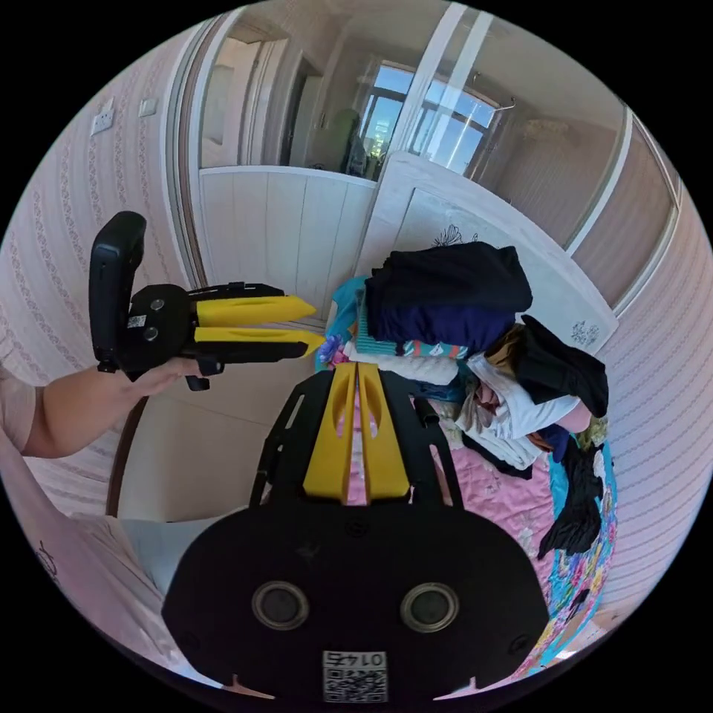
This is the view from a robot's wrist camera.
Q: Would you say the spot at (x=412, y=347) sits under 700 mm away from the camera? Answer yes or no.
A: Yes.
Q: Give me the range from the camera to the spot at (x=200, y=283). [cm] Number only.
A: 100.9
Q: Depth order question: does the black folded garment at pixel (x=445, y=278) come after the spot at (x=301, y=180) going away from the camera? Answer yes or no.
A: No.
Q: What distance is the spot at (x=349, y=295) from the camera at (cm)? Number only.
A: 80.6
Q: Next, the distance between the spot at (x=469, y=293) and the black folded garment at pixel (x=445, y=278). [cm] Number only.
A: 5.9
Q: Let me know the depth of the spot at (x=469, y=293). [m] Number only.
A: 0.357
